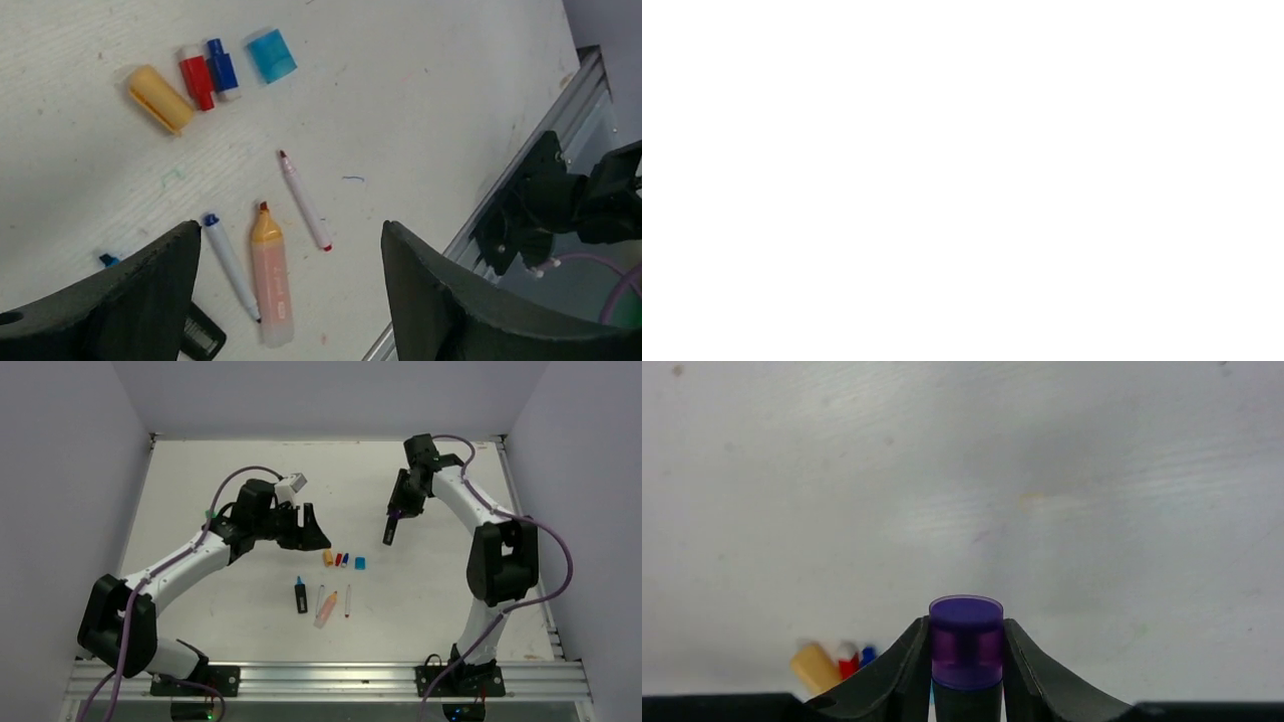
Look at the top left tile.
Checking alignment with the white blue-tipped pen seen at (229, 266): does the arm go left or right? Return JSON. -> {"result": "left"}
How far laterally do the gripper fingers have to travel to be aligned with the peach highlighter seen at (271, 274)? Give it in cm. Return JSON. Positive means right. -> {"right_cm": -2.3}
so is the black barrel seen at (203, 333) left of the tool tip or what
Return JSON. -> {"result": true}
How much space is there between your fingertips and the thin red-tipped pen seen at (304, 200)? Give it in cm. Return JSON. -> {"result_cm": 17.7}
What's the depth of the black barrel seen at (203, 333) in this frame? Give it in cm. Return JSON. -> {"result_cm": 27.1}
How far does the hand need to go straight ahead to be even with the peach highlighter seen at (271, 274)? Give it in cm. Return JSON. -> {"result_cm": 5.7}
